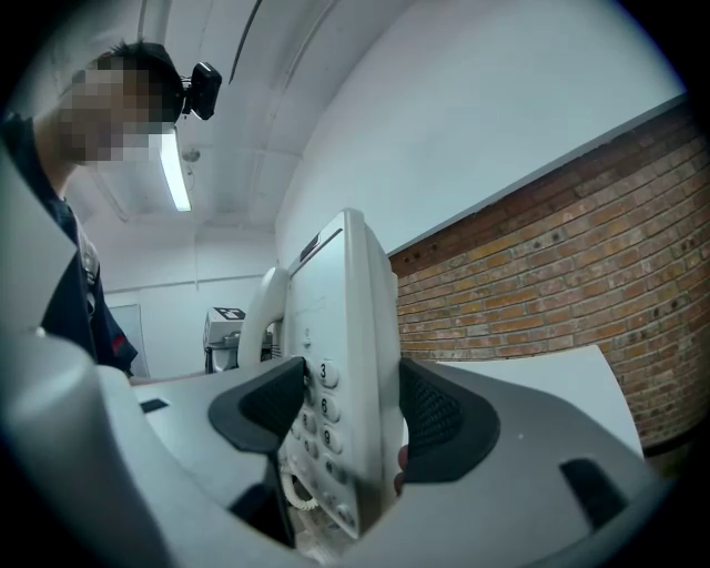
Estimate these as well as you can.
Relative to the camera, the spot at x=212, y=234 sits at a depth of 229.5 centimetres.
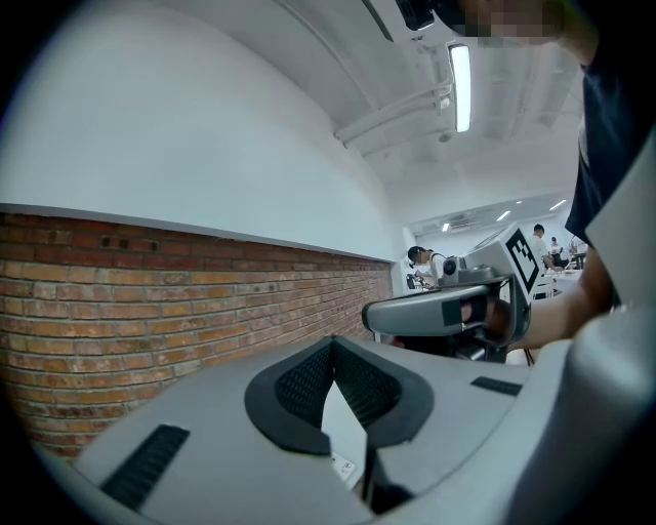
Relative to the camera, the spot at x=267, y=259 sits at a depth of 79.5 centimetres.
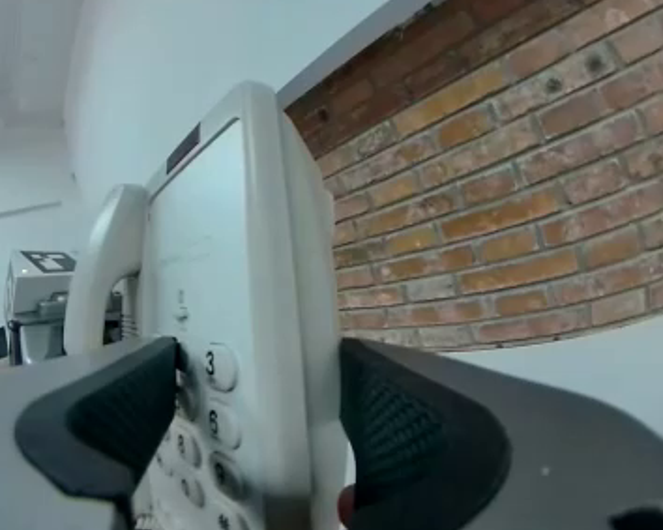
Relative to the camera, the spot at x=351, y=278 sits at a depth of 75.9 centimetres.
